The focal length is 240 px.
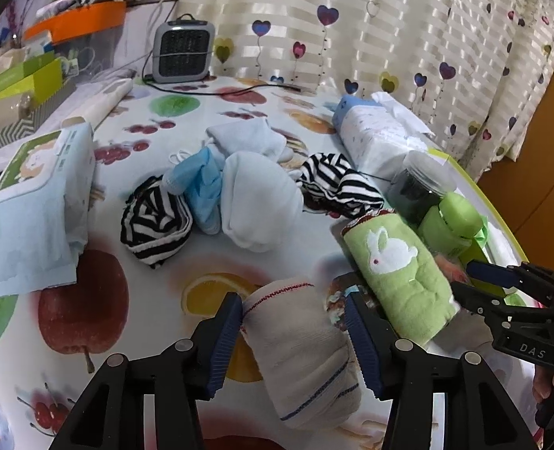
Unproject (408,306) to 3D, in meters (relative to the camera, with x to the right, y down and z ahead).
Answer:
(0.091, 0.056, 0.145)

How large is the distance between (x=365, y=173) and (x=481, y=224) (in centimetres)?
15.7

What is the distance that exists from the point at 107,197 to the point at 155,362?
0.178 metres

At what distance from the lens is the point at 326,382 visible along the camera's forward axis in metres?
0.088

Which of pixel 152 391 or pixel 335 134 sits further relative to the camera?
pixel 335 134

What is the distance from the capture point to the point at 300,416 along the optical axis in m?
0.083

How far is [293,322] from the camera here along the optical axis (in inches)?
4.13

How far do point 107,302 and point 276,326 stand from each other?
0.115 meters

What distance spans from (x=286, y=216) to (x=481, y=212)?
1.221 ft

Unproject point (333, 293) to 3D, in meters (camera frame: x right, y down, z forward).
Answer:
(0.041, 0.050, 0.169)

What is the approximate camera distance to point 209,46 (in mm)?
375

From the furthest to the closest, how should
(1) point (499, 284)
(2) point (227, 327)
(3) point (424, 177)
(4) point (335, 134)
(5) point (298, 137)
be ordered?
(4) point (335, 134)
(5) point (298, 137)
(3) point (424, 177)
(1) point (499, 284)
(2) point (227, 327)

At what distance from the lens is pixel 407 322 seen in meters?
0.142

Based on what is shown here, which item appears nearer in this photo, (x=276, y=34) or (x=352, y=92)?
(x=276, y=34)

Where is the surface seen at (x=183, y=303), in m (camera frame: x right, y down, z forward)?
(-0.060, 0.050, 0.142)

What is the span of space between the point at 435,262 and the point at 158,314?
0.218 meters

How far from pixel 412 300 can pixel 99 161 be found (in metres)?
0.323

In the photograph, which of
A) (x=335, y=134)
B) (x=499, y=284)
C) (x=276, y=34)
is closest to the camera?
(x=499, y=284)

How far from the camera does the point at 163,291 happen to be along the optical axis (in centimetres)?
14.4

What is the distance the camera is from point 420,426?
0.119 feet

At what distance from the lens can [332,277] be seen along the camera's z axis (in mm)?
179

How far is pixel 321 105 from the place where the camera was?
1.461 feet

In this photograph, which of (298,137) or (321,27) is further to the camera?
(321,27)
